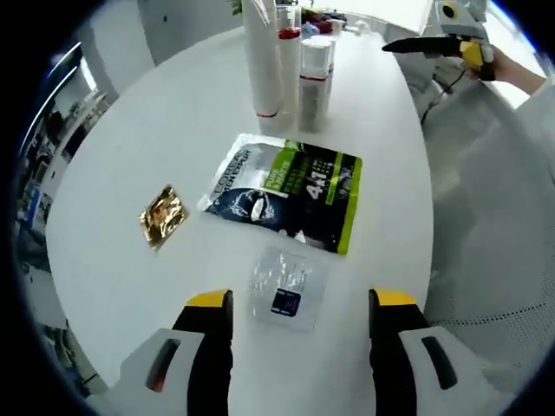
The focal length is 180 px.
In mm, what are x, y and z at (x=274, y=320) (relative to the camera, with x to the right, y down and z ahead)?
(-18, 92, 139)

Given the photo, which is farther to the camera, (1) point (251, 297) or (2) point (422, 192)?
(2) point (422, 192)

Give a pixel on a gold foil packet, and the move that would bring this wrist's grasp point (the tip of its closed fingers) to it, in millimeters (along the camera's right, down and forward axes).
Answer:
(162,214), offset (-155, -50, 53)

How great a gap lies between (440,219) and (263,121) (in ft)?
0.824

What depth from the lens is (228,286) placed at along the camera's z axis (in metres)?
0.150

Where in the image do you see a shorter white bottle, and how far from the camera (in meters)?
(316,74), 0.143 meters

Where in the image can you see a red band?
[289, 35]

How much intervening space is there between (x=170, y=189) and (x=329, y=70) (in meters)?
0.237

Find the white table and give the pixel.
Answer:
(130, 130)

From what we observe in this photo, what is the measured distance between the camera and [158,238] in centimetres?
16.5

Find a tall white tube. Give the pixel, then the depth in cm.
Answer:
(263, 61), 12.5 cm

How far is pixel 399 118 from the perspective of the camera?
0.251 m

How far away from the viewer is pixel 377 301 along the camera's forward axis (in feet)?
0.270

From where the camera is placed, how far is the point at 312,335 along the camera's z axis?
0.436 ft

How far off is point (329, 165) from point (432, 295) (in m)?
0.188

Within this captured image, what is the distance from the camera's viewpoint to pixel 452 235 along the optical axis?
6.24 inches

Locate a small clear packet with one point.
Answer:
(284,286)

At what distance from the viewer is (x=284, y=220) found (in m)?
0.172

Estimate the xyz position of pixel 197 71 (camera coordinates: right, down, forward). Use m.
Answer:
(-0.287, -0.417, 0.358)

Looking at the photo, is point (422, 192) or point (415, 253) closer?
point (415, 253)

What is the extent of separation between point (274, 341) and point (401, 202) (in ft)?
0.633

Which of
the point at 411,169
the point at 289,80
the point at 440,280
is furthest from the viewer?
the point at 411,169

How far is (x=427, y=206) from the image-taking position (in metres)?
0.183
